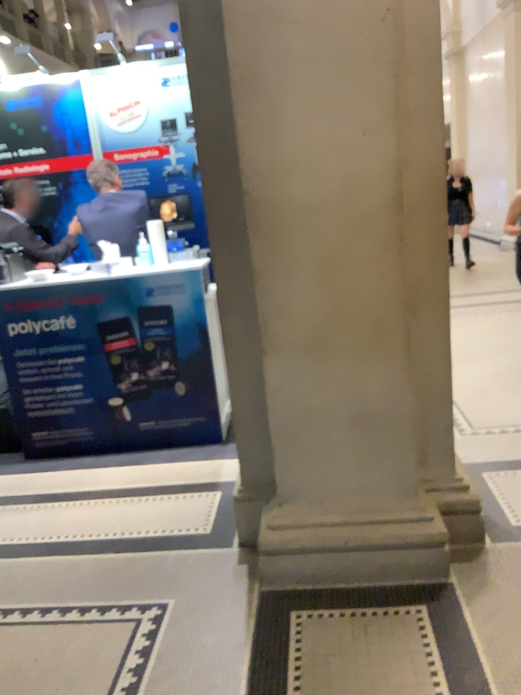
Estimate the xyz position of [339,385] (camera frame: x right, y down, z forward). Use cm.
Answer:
(29, 15, 215)

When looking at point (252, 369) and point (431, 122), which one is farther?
point (252, 369)

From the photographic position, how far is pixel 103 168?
3.73m

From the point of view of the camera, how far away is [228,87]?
2.10 meters

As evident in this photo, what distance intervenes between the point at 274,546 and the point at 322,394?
63 centimetres

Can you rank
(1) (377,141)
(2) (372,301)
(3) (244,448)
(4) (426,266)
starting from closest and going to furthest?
(1) (377,141)
(2) (372,301)
(4) (426,266)
(3) (244,448)

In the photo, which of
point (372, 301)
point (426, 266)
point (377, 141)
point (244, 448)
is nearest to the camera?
point (377, 141)

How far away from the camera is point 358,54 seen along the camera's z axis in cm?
186

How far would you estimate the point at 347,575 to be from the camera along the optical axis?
7.35ft

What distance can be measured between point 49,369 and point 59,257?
69 centimetres

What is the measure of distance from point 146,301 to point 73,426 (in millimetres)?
935

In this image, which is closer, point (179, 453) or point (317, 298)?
point (317, 298)

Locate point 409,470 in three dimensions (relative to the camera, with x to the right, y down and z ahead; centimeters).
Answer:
(56, 47, 222)

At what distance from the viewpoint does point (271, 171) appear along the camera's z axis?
1.97 meters

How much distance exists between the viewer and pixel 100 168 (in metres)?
3.72

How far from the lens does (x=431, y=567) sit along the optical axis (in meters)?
2.22

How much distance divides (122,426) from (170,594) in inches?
60.2

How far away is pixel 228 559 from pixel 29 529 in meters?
1.07

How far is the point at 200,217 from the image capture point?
92.2 inches

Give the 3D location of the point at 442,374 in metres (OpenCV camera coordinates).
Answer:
(0.73, 0.12, 2.37)

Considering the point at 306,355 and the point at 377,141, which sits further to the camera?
the point at 306,355

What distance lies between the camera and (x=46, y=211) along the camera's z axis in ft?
13.3

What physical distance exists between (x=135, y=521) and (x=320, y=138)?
1.98 m
